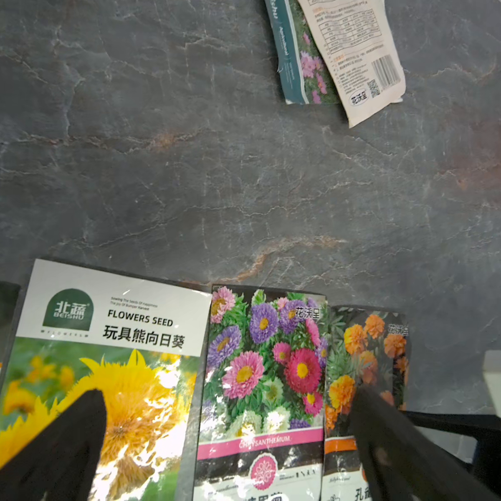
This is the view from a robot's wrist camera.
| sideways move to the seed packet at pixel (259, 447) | Right by 1.1 inches. |
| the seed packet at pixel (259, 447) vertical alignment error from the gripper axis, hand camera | Down by 5.6 inches. |
